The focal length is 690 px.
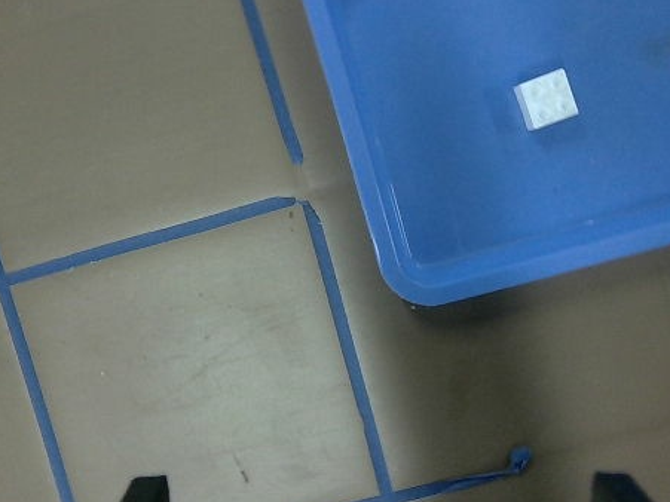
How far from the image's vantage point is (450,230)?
0.515 metres

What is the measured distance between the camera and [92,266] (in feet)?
1.730

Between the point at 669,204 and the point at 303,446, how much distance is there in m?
0.330

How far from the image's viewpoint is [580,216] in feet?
1.675

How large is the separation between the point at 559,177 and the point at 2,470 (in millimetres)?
488

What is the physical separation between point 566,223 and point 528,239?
0.101 ft

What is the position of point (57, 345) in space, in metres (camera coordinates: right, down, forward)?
(-0.216, 0.073, 0.535)

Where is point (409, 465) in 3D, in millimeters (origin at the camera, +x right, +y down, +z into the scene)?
(57, 166, 536)

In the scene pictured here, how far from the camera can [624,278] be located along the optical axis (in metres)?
0.513

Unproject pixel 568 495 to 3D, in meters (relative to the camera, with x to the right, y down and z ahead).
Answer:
(0.179, 0.188, 0.534)

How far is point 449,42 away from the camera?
1.639ft

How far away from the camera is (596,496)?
145mm

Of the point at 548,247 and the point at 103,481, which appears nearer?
the point at 548,247

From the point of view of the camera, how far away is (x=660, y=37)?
492 mm

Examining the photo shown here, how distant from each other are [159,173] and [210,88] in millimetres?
74

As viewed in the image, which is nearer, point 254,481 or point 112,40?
point 112,40

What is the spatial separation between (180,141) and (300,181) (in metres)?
0.096

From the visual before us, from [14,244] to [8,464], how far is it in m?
0.175

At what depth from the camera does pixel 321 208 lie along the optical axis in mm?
517

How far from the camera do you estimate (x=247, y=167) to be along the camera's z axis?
0.515 metres
